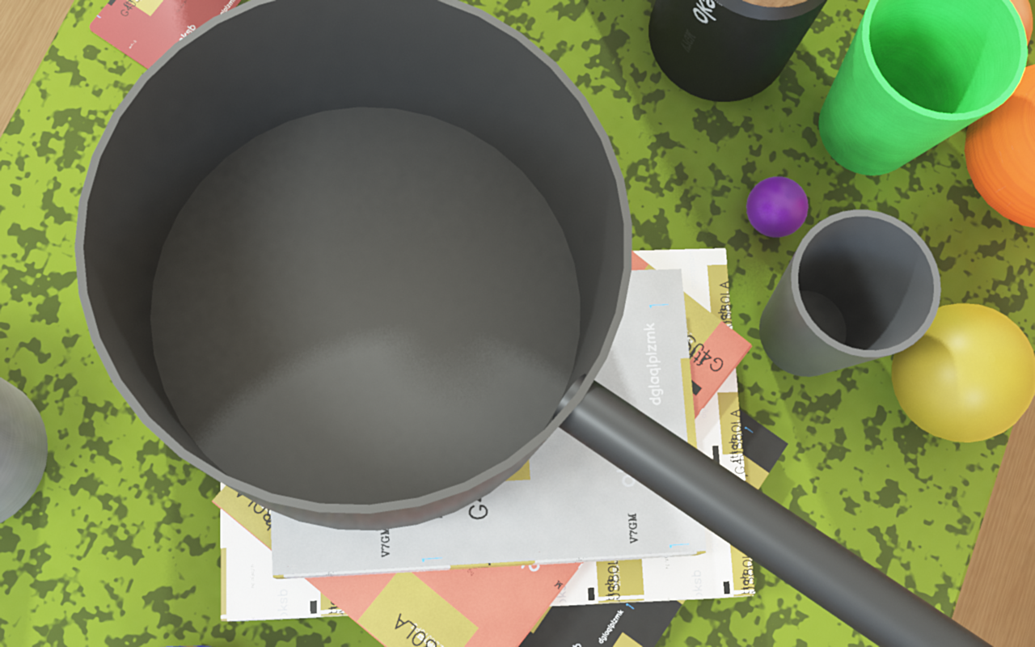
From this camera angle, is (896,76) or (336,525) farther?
(896,76)

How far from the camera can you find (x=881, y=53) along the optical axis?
69.5 cm

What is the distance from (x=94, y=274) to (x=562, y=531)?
8.82 inches

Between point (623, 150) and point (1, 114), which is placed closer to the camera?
point (623, 150)

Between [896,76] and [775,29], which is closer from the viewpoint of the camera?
[775,29]

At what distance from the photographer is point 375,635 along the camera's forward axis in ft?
1.954

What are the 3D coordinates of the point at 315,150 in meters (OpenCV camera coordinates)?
(-0.091, -0.078, 0.617)

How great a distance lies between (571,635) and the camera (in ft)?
2.081

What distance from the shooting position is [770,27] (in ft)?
2.053

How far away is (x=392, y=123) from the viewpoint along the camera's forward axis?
0.623m

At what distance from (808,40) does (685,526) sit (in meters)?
0.286

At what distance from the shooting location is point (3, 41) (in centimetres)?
138.7

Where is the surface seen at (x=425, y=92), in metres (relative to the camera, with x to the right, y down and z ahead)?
(-0.040, -0.101, 0.601)

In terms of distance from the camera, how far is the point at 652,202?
70.4 centimetres

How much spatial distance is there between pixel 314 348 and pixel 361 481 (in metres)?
0.062

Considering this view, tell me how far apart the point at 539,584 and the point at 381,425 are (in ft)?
0.327

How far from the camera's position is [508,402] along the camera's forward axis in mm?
598

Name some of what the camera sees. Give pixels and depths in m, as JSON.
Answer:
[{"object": "pot", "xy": [395, 282], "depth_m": 0.607}]
